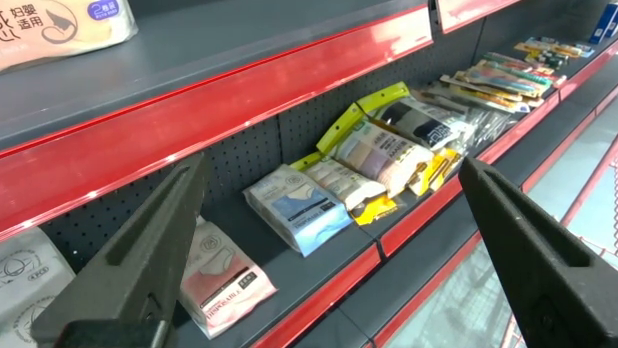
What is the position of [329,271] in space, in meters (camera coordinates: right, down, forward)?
(0.036, 0.174, 0.580)

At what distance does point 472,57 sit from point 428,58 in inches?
11.24

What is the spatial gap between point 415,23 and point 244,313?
45.9cm

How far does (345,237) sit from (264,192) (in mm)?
188

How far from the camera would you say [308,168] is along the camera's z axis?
2.497 feet

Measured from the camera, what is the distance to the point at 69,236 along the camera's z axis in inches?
21.65

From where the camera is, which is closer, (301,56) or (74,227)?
(301,56)

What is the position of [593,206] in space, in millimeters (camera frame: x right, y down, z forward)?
(1199, 137, 1365)

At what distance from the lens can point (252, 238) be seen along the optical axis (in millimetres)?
639

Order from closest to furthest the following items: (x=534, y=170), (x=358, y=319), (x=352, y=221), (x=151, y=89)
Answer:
(x=151, y=89)
(x=352, y=221)
(x=358, y=319)
(x=534, y=170)

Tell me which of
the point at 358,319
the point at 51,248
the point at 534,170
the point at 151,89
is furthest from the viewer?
the point at 534,170

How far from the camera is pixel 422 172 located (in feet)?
2.290

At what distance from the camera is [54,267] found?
45.5 centimetres

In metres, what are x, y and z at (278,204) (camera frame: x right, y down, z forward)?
(-0.060, 0.060, 0.640)

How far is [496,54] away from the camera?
1.197 m

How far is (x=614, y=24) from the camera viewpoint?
4.264 feet

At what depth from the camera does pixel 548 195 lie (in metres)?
1.392

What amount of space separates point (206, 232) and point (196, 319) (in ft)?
0.515

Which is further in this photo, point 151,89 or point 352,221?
point 352,221

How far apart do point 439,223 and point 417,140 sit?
514 millimetres

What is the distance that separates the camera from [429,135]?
27.79 inches

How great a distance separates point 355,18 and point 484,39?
109.1cm

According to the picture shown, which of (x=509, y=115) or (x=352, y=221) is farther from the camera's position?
(x=509, y=115)
